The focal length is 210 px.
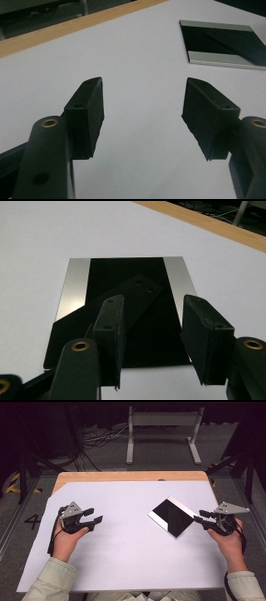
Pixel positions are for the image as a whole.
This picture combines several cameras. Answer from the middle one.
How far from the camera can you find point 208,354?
73 millimetres

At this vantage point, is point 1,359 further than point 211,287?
No

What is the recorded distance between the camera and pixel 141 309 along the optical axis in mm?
224

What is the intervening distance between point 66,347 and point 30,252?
0.275 m

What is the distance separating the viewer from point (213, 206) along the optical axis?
2.025 metres

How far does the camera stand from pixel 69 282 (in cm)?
25.7

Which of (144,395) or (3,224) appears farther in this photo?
(3,224)

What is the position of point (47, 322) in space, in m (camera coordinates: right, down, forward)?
(-0.091, 0.023, 0.218)

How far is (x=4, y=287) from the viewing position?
0.249 meters

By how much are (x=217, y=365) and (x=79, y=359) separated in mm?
49

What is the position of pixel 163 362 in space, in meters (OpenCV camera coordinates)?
(0.028, 0.058, 0.189)

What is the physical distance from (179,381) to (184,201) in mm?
2467

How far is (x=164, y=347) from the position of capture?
198 millimetres

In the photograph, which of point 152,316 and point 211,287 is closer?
point 152,316

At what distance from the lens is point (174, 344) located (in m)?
0.201

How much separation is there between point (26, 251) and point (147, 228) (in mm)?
196

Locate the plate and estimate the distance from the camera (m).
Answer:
(125, 273), 0.266 m

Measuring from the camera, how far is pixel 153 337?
0.672 feet
